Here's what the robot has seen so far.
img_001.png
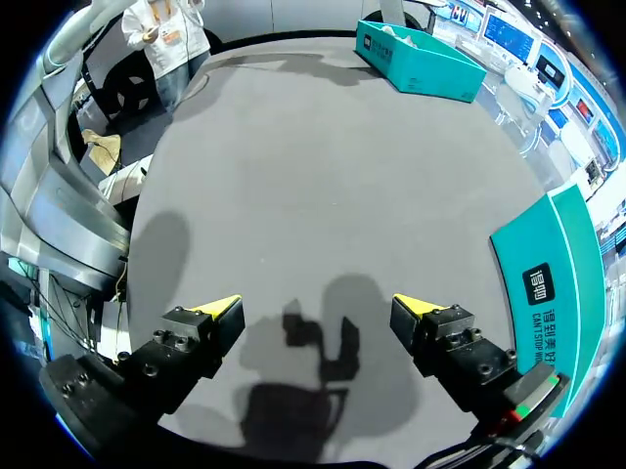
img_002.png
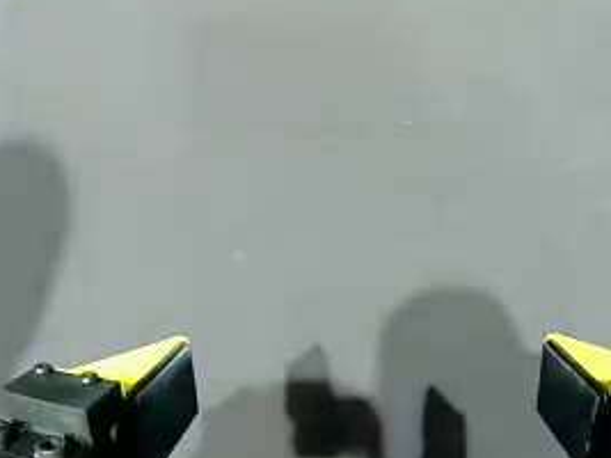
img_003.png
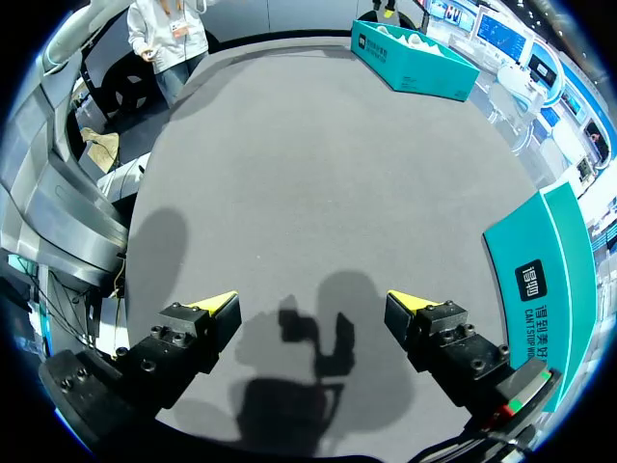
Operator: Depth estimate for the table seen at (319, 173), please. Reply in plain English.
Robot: Somewhere near 30.6 centimetres.
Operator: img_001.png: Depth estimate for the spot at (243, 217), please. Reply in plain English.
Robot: It's roughly 27.7 centimetres from the lens.
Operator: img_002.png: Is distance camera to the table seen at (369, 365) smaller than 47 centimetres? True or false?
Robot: True.
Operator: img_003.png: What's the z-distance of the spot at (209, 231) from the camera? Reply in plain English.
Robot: 26.5 centimetres.
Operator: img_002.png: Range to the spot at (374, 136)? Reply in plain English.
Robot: It's about 27.4 centimetres away.
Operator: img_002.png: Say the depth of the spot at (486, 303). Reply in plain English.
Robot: Estimated at 23.6 centimetres.
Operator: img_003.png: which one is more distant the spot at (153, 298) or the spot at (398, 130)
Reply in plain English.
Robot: It would be the spot at (398, 130).
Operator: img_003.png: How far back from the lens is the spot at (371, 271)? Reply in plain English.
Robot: The camera is 24.3 centimetres from the spot at (371, 271).
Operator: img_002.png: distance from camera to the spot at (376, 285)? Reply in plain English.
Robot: 24.7 centimetres from the camera.
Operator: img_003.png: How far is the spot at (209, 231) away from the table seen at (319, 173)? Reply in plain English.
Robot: Approximately 18.5 centimetres.
